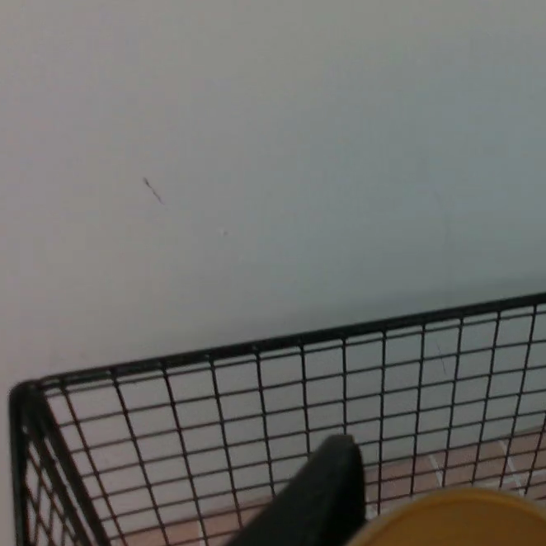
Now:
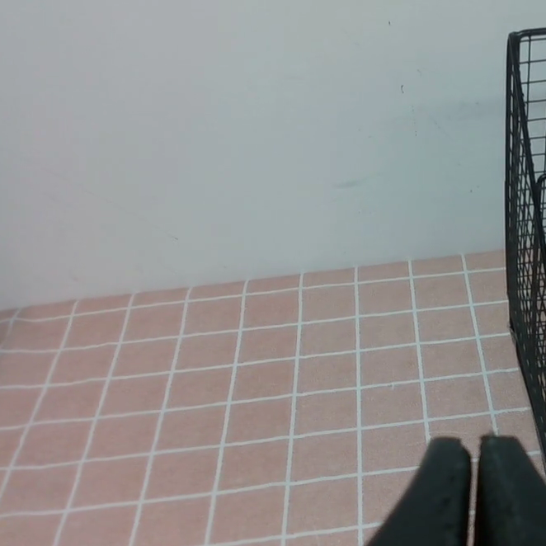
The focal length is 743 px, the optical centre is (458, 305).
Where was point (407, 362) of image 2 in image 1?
out of view
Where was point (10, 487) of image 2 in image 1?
out of view
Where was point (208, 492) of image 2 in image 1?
out of view
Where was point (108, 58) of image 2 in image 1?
out of view
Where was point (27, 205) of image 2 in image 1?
out of view
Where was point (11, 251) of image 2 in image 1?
out of view
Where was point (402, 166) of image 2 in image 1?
out of view
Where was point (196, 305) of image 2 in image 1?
out of view
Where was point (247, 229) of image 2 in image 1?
out of view
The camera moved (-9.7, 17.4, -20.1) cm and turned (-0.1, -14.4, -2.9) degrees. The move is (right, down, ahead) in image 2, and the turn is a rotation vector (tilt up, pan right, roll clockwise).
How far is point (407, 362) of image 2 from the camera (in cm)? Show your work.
In image 1: out of view, so can't triangulate
Depth by eye ≈ 57.5 cm
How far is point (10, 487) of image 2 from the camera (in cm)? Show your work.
In image 1: out of view, so can't triangulate
Depth by eye ≈ 50.5 cm
